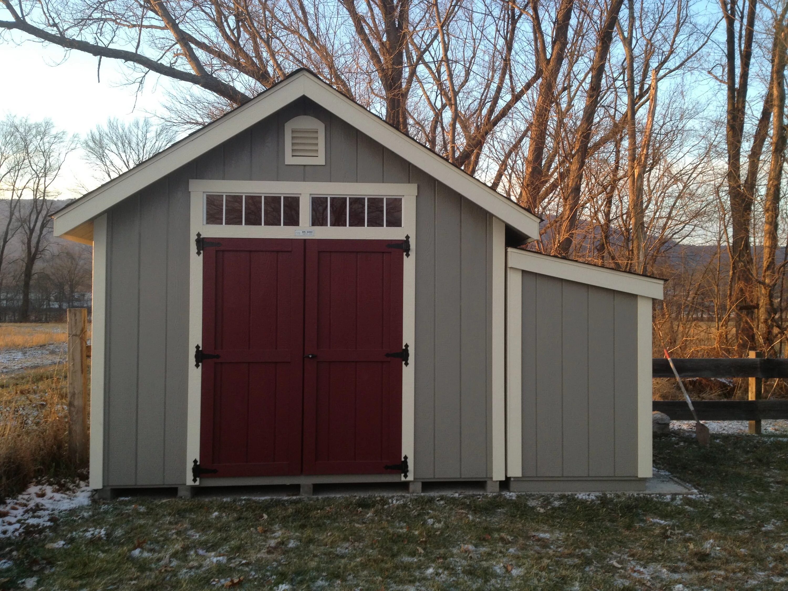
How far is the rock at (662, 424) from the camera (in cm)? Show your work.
Edges: (660, 411), (660, 435)
Real span ≈ 31.0 cm
Apparent span = 435 - 411 = 24 px
Focal length ≈ 580 px
Depth = focal length × real span / apparent span = 580 × 31.0 / 24 = 749.2 cm
